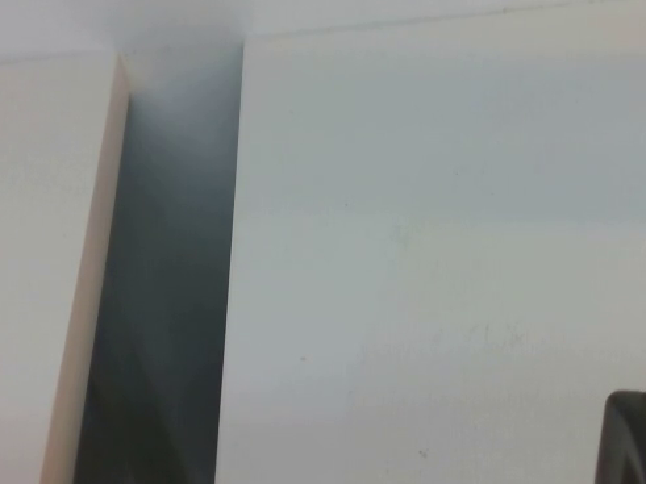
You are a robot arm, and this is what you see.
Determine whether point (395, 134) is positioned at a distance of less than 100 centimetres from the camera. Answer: yes
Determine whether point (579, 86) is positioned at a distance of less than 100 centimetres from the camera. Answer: yes
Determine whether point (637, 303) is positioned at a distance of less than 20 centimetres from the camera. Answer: no
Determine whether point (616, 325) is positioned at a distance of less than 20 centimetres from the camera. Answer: no
